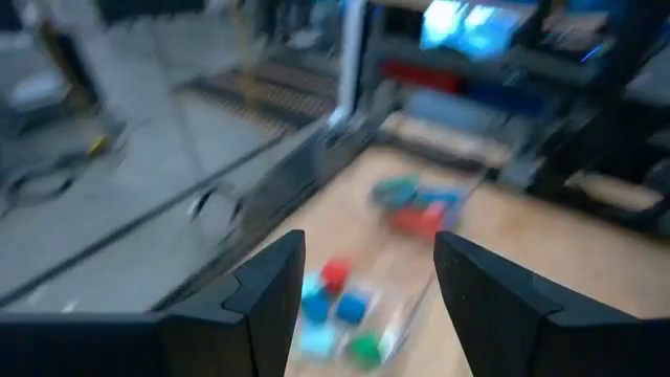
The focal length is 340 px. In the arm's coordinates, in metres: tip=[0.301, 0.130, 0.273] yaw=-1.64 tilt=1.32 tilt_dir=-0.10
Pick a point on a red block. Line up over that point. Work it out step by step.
Red block: pixel (336, 271)
Spot straight below the gripper: below the picture
Gap right in the picture ≈ 0.011 m
Gap up in the picture ≈ 0.217 m
Picture right, in the arm's axes = (cos(yaw), sin(yaw)) = (cos(-1.64), sin(-1.64)) = (-0.069, -0.998)
Picture up, in the arm's axes = (-sin(yaw), cos(yaw)) = (0.998, -0.069)
Move = gap right · picture right + gap up · picture up = 0.011 · (-0.069, -0.998) + 0.217 · (0.998, -0.069) = (0.216, -0.026) m
Goal = tip + move = (0.301, 0.130) + (0.216, -0.026) = (0.517, 0.104) m
Distance to move = √(0.216² + (-0.026)²) = 0.218 m
Lined up before moving (within 0.02 m)? 0.218 ≥ 0.02, so no
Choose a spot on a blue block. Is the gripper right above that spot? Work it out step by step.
Blue block: pixel (352, 307)
Spot straight below the gripper: below the picture
Gap right in the picture ≈ 0.029 m
Gap up in the picture ≈ 0.169 m
Picture right, in the arm's axes = (cos(yaw), sin(yaw)) = (cos(-1.64), sin(-1.64)) = (-0.069, -0.998)
Picture up, in the arm's axes = (-sin(yaw), cos(yaw)) = (0.998, -0.069)
Move = gap right · picture right + gap up · picture up = 0.029 · (-0.069, -0.998) + 0.169 · (0.998, -0.069) = (0.167, -0.041) m
Goal = tip + move = (0.301, 0.130) + (0.167, -0.041) = (0.468, 0.089) m
Distance to move = √(0.167² + (-0.041)²) = 0.172 m
Lined up (within 0.02 m)? 0.172 ≥ 0.02, so no
